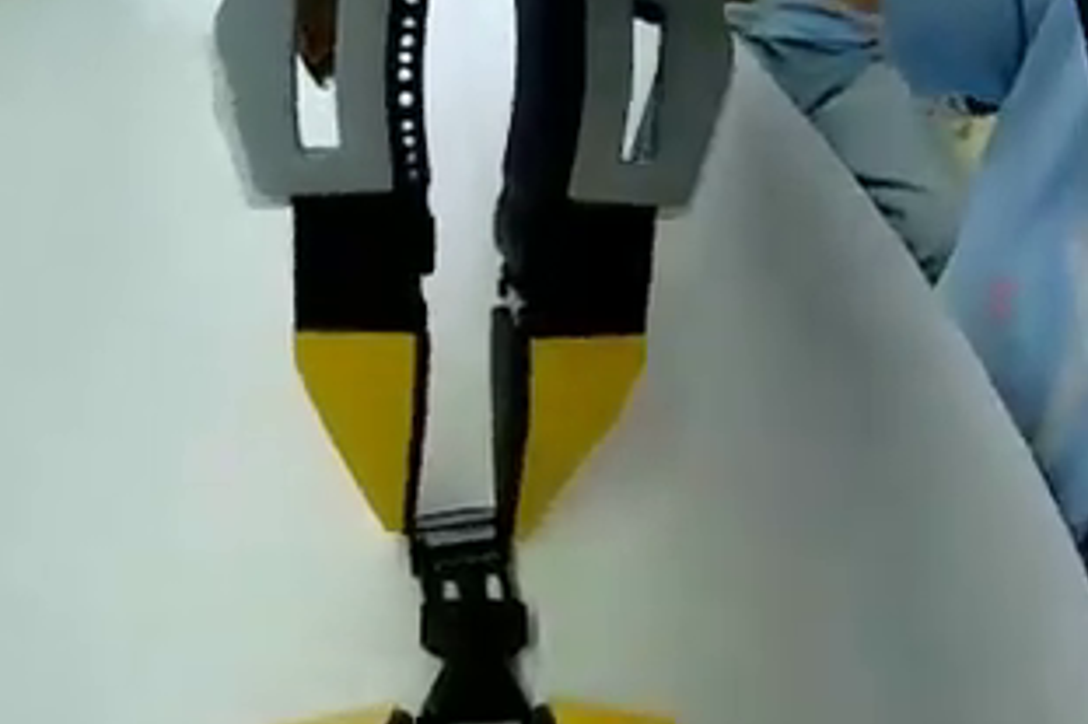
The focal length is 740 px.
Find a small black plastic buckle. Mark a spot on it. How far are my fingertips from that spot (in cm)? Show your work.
Where the fingertips would meet: at (437, 650), depth: about 12.4 cm
Small black plastic buckle: at (474, 624), depth: about 13.6 cm
Forward = object depth - fingertip depth = 13.6 - 12.4 = 1.2 cm
Right of the fingertips: about 0.7 cm
Down from the fingertips: about -0.1 cm
Distance = sqrt(forward^2 + right^2 + down^2) = sqrt(1.2^2 + 0.7^2 + (-0.1)^2) = 1.4 cm
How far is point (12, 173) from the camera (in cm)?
27.6
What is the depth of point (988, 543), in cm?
14.3
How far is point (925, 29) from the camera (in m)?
0.248
